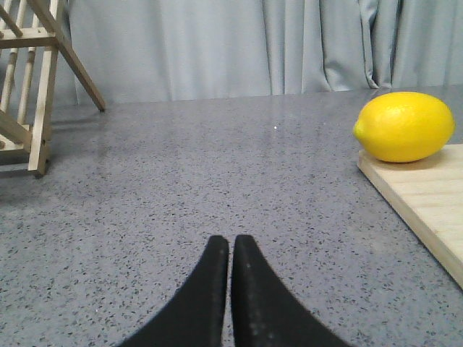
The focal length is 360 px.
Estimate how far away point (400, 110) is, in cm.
30.7
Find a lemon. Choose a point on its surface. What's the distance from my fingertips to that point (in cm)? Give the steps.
Where the fingertips would meet: pixel (230, 260), depth ≈ 11.6 cm
Lemon: pixel (402, 126), depth ≈ 30.4 cm
Ahead = object depth - fingertip depth = 30.4 - 11.6 = 18.8 cm
Right of the fingertips ≈ 14.5 cm
Down from the fingertips ≈ -6.0 cm
Distance = √(ahead² + right² + down²) = √(18.8² + 14.5² + (-6.0)²) = 24.5 cm
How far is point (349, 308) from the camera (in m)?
0.21
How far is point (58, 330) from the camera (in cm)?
20.6
